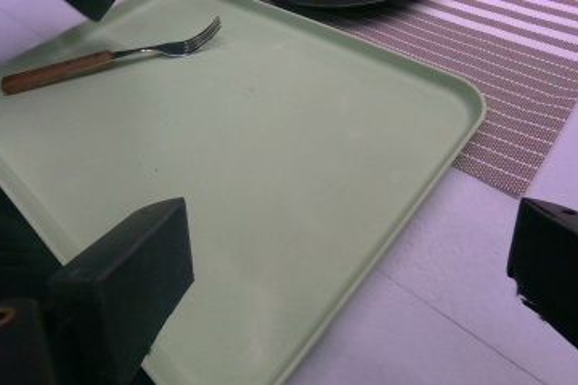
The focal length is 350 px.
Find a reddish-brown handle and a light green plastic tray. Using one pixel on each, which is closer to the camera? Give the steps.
Reddish-brown handle: at (56, 72), depth ≈ 31.1 cm
Light green plastic tray: at (293, 127), depth ≈ 25.8 cm
Comparison: 25.8 < 31.1
Closer: light green plastic tray
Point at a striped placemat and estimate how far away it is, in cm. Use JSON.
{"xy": [524, 47], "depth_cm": 28.9}
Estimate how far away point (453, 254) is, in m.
0.195
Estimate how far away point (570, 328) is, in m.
0.076
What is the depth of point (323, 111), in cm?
26.4
